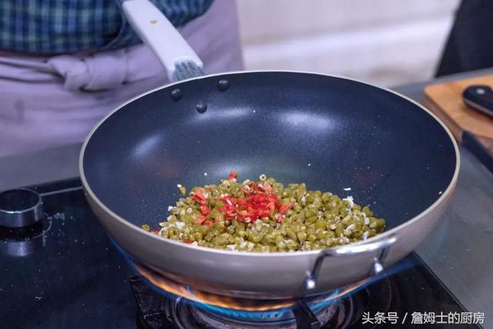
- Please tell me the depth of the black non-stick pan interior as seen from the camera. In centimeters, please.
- 91.1 centimeters.
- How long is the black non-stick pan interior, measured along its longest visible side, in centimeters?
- 30.5 centimeters.
